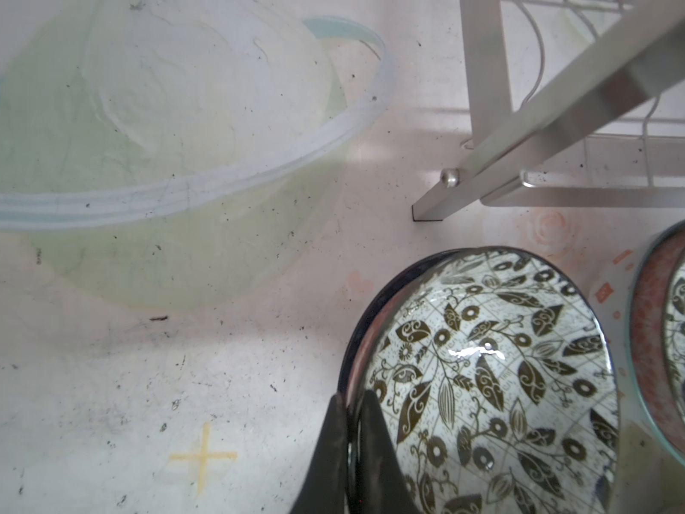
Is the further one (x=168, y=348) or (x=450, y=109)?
(x=450, y=109)

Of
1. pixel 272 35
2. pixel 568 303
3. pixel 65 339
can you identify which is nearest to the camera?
pixel 568 303

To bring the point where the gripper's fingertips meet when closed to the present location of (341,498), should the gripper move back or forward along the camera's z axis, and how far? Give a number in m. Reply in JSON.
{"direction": "back", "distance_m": 0.036}

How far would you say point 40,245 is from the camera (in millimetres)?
162

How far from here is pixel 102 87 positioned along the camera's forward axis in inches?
6.76

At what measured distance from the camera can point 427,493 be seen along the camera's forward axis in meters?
0.133

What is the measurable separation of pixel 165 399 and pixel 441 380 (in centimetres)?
14.5

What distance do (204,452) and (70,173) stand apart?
16.1 centimetres

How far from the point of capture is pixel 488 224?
18.4 cm

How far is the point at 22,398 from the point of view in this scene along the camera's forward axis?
15.5cm

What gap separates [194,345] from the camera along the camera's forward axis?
0.163 meters

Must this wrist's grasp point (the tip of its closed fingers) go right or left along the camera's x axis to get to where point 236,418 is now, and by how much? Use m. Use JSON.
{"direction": "left", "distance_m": 0.060}

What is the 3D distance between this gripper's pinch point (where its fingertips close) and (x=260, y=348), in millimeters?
86

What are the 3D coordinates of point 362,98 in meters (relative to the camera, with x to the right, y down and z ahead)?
(0.014, -0.097, 0.185)

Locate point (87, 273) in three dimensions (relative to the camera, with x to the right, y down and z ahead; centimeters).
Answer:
(-13.7, 0.8, 16.2)

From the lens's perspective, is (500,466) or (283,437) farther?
(283,437)

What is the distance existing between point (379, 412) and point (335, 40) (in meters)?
0.204

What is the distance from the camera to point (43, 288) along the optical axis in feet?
0.524

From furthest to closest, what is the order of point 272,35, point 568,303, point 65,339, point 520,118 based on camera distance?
point 272,35 > point 65,339 > point 568,303 > point 520,118

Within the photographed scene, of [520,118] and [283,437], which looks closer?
[520,118]

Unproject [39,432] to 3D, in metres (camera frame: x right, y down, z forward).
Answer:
(-0.152, 0.082, 0.154)

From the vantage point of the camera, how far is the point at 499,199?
137mm

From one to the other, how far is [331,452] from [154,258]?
0.146 m

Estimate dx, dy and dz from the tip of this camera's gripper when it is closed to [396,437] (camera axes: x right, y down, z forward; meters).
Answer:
(0.022, 0.029, 0.038)

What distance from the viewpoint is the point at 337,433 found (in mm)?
76

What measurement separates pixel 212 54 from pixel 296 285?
0.470 ft

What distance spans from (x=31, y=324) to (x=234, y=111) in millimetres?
152
